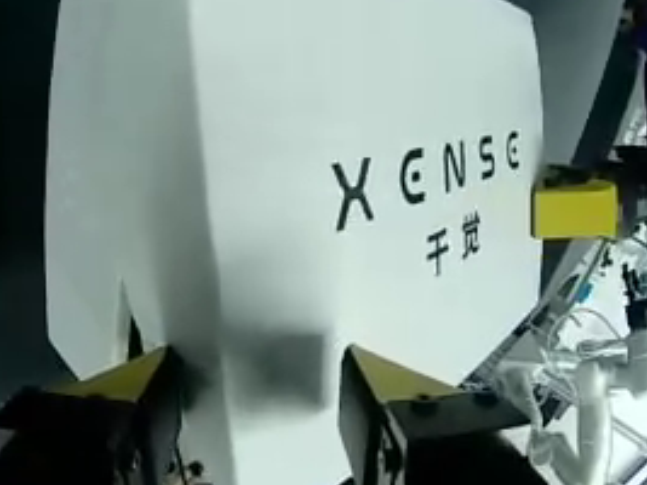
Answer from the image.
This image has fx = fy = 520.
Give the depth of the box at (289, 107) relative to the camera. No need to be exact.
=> approx. 0.10 meters
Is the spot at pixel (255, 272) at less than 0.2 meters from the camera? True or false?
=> true
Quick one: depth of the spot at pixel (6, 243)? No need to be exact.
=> approx. 0.12 meters
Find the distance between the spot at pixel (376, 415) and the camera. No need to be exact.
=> approx. 0.10 meters
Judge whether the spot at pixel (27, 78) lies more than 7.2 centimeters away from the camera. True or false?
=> true
